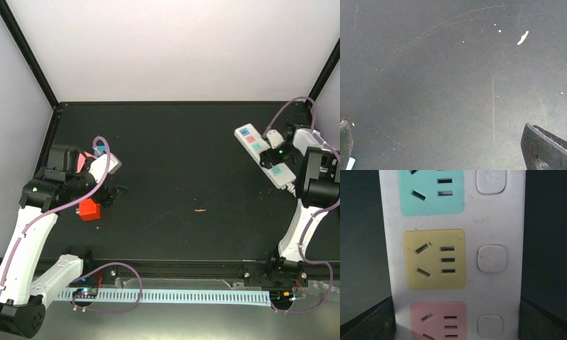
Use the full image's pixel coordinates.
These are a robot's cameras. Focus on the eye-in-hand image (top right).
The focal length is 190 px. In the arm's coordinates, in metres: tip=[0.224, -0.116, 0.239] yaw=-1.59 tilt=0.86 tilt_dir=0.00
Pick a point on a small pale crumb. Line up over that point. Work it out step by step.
Small pale crumb: at (523, 38)
Going straight down, the gripper lands at: (441, 146)
Offset right in the picture ~ 0.167 m
Offset up in the picture ~ 0.202 m
Picture right, in the arm's axes = (cos(yaw), sin(yaw)) = (cos(-1.59), sin(-1.59)) = (-0.019, -1.000)
Picture up, in the arm's axes = (-sin(yaw), cos(yaw)) = (1.000, -0.019)
Move = offset right * picture right + offset up * picture up = 0.167 * (-0.019, -1.000) + 0.202 * (1.000, -0.019) = (0.199, -0.171) m
Goal = tip + move = (0.224, -0.116) + (0.199, -0.171) = (0.423, -0.287) m
Distance to move = sqrt(0.199**2 + (-0.171)**2) = 0.262 m
Lined up before moving (within 0.02 m)? 0.262 >= 0.02, so no
